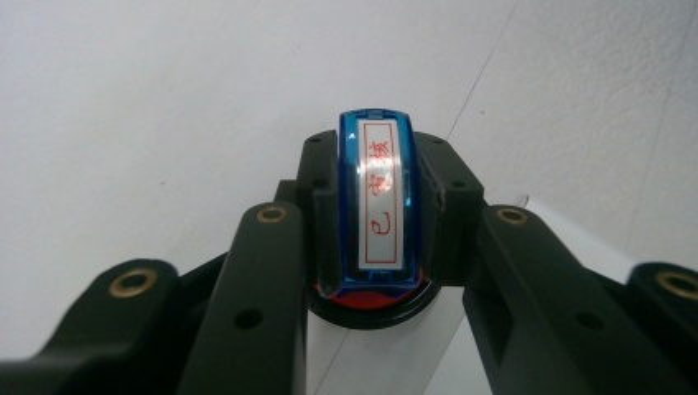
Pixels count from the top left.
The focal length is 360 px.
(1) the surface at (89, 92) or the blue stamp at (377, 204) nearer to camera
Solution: The blue stamp at (377, 204) sits closer.
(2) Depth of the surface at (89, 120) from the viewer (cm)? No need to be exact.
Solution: Somewhere near 16 cm.
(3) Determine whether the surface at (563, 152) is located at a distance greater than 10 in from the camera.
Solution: No.
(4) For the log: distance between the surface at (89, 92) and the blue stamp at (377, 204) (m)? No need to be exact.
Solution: About 0.15 m.
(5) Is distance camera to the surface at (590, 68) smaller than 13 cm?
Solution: No.
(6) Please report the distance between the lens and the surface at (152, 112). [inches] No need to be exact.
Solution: The camera is 6 in from the surface at (152, 112).
